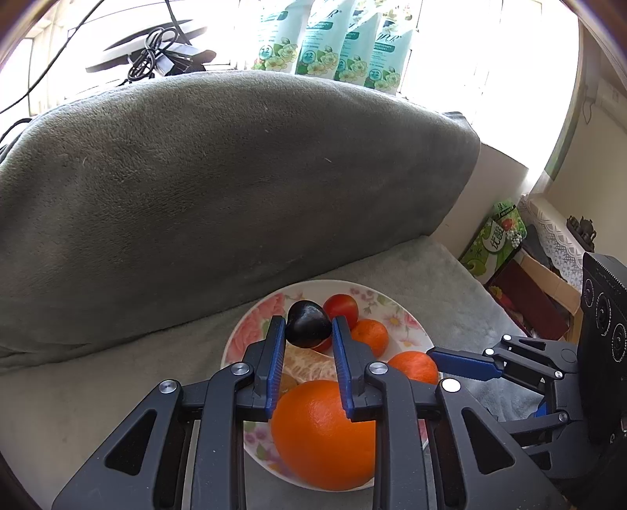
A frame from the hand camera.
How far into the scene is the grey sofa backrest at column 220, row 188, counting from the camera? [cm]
13.4 centimeters.

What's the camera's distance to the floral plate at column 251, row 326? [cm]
18.2 centimeters.

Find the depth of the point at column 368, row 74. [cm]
31.2 centimeters.

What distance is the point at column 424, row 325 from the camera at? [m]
0.240 meters.

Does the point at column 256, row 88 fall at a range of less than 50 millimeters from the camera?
Nope.

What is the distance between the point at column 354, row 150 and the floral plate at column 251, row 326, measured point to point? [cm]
15.8 centimeters.

